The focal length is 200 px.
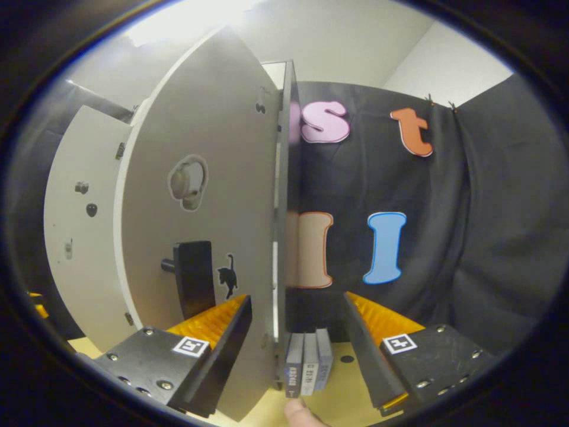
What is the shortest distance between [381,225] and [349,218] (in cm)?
13.0

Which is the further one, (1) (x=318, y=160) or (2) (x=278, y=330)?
(1) (x=318, y=160)

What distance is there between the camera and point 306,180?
2.163 ft

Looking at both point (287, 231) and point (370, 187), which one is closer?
point (287, 231)

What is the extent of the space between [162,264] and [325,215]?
583 mm

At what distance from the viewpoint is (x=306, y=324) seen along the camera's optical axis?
65.7 centimetres

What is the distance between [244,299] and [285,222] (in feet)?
0.662

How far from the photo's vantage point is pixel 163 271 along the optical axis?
119mm

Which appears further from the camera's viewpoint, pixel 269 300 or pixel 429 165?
pixel 429 165

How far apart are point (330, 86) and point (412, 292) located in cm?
109.2

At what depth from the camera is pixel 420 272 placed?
605 millimetres

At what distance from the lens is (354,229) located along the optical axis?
2.106 feet

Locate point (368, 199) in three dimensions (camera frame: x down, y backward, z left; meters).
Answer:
(-0.059, -0.636, -0.305)

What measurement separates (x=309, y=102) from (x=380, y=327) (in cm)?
84.1

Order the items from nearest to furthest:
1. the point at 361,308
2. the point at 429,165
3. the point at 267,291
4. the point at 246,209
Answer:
the point at 361,308 → the point at 246,209 → the point at 267,291 → the point at 429,165

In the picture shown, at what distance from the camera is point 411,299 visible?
608 millimetres

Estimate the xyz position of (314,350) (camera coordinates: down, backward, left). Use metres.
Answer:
(0.407, -0.368, -0.073)

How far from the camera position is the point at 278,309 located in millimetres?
311

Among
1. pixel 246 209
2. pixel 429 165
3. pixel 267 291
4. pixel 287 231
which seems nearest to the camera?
pixel 246 209

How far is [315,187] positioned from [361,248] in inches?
11.85

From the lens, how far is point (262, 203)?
0.289 metres

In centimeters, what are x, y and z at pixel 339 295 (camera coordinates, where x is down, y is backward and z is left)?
(35.7, -64.7, -21.1)

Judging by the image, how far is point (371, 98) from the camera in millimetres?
633
